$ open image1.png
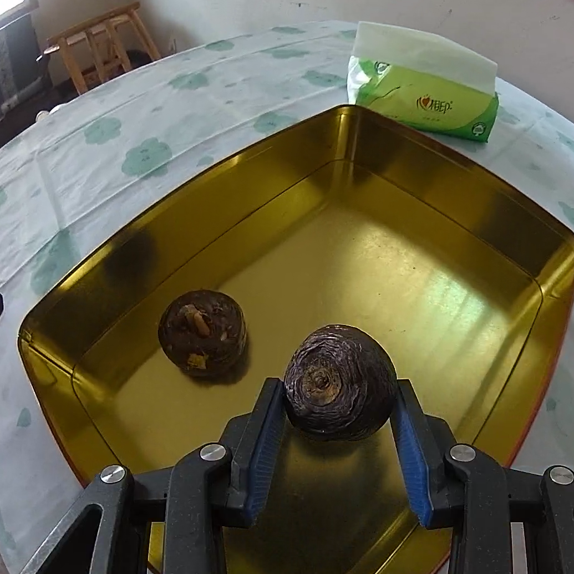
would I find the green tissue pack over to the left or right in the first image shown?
right

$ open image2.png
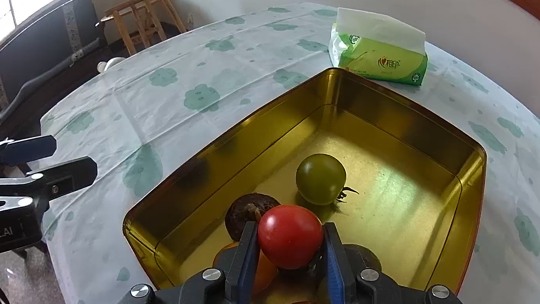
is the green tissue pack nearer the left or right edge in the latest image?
right

